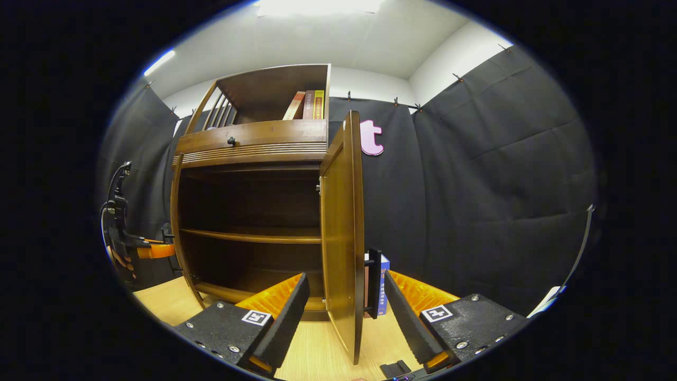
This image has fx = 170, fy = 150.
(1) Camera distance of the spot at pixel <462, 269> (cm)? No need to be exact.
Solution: About 69 cm
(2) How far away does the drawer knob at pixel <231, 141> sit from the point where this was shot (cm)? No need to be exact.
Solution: About 39 cm
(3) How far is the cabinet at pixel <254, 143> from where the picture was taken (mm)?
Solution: About 427 mm
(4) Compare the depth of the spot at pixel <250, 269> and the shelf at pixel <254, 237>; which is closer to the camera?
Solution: The shelf at pixel <254, 237>
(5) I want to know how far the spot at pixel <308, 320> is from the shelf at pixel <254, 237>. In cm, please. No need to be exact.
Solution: About 39 cm
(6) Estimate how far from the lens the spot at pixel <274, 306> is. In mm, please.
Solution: About 85 mm
